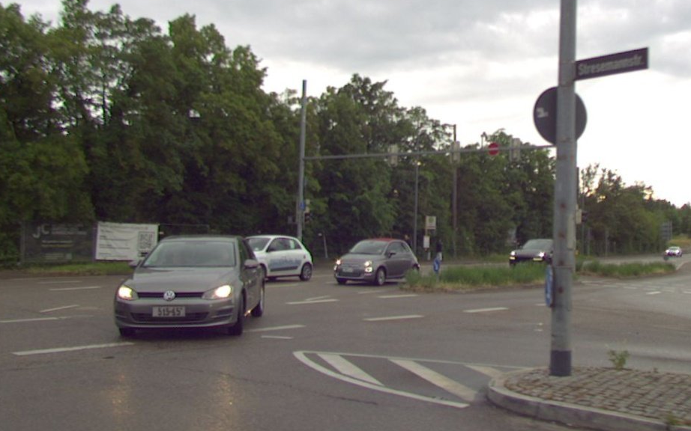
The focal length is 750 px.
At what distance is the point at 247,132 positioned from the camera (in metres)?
38.0

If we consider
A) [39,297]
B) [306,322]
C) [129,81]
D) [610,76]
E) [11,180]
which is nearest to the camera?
[610,76]

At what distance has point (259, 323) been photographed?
12220mm

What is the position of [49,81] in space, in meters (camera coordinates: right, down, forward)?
(-11.75, -5.23, 31.18)

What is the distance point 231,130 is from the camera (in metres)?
44.7

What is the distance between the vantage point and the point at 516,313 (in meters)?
15.2

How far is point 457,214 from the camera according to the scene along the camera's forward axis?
6928cm

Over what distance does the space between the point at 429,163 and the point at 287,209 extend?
2597 centimetres

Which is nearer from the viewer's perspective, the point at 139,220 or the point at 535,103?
the point at 535,103

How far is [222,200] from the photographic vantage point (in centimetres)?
4192

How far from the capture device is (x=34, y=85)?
31.5m

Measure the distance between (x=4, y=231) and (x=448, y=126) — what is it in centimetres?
4297

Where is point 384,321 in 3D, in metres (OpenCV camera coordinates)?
(0.71, 1.78, 12.97)

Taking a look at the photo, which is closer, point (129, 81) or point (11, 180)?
point (11, 180)

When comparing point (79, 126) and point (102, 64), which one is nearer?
point (102, 64)

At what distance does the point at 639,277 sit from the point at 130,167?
25000mm

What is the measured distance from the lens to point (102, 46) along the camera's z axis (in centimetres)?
3343

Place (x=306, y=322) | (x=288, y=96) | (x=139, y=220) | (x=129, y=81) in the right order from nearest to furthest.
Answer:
(x=306, y=322) → (x=129, y=81) → (x=139, y=220) → (x=288, y=96)

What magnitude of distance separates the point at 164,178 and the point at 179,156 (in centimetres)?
178

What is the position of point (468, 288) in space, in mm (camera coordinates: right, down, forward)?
(3646, 2083, 21813)

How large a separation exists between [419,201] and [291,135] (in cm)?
1595

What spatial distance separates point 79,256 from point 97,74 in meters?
8.11

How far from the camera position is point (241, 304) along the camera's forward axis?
1135 centimetres
